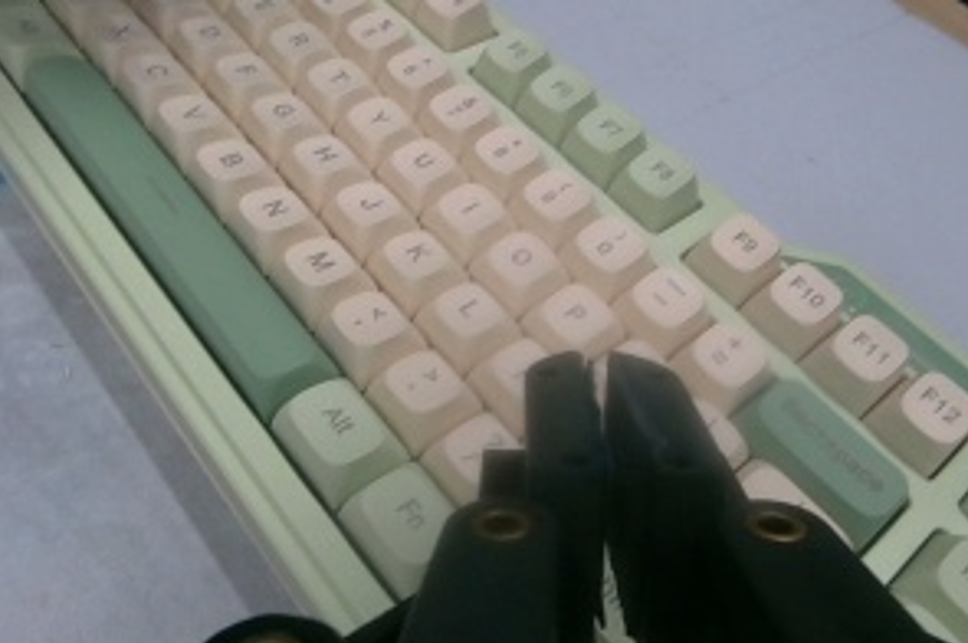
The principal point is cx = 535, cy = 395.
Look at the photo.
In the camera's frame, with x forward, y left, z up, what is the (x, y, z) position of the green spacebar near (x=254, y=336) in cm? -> [14.2, 5.6, 1.2]
